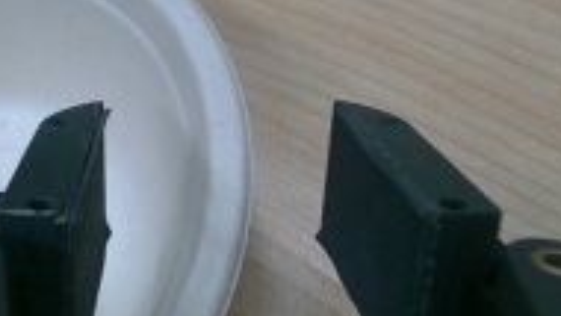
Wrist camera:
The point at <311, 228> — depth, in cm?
About 14.8 centimeters from the camera.

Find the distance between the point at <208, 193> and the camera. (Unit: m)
0.105 meters, roughly.

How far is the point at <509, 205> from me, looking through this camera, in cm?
I'd say 15.0 centimeters.

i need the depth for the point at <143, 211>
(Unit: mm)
Estimated at 147 millimeters.

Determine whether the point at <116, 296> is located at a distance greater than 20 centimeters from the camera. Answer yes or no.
No.

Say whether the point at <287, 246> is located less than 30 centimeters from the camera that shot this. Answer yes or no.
Yes.

